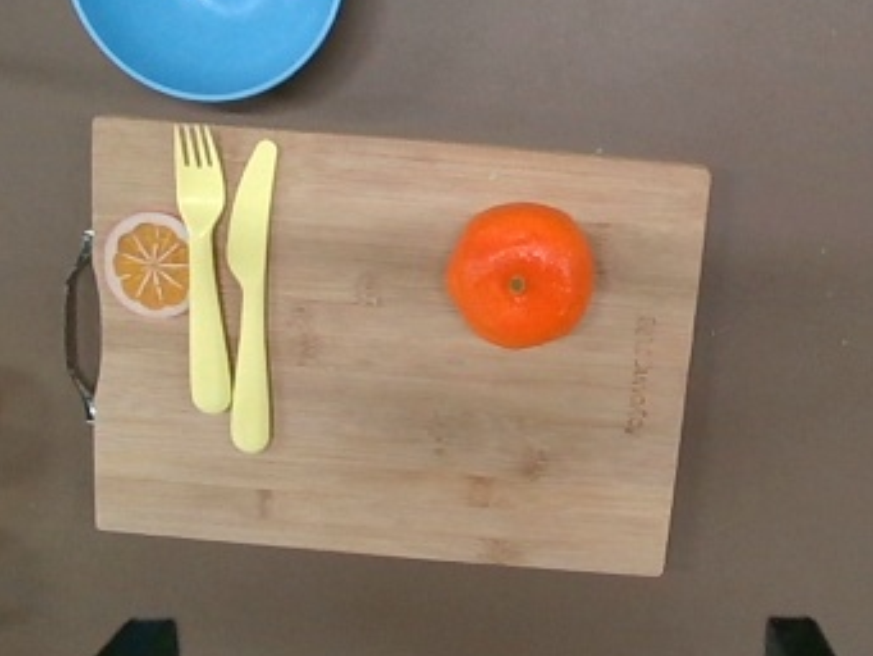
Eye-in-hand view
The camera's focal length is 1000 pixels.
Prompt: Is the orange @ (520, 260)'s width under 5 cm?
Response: No

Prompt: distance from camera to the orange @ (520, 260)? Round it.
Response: About 19 in.

